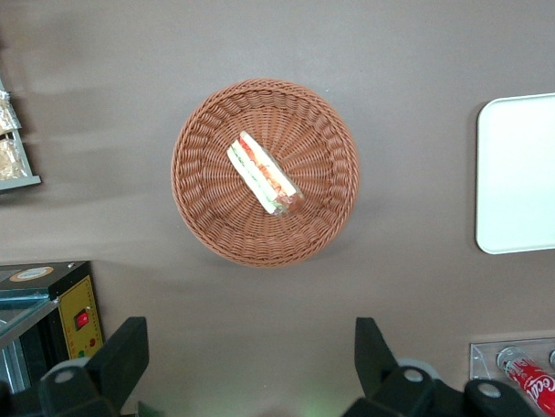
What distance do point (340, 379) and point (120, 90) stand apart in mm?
660

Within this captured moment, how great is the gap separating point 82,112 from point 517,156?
28.91 inches

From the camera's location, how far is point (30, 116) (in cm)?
59.3

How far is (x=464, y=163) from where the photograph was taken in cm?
59.8

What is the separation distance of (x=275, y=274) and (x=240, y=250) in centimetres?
9.2

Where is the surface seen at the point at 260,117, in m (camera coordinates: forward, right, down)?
(0.575, -0.027, -0.147)

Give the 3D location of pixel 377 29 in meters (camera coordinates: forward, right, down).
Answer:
(0.558, 0.158, -0.283)

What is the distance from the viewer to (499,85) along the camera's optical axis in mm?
571

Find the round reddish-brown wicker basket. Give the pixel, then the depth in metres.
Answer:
(205, 223), 0.593 metres

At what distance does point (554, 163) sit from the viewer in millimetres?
592

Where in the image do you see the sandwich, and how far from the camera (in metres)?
(265,174), 0.510 metres

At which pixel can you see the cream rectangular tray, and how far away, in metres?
(525, 174), 0.597 metres

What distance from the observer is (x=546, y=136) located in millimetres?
584

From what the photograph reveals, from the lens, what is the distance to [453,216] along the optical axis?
2.024 ft

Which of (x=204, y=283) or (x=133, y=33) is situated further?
(x=204, y=283)

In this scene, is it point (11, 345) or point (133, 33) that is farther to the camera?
point (133, 33)

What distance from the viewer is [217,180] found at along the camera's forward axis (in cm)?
60.1

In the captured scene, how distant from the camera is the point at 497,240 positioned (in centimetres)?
62.1

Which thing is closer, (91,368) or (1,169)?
(91,368)

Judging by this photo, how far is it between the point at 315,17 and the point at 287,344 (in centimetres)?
57.2
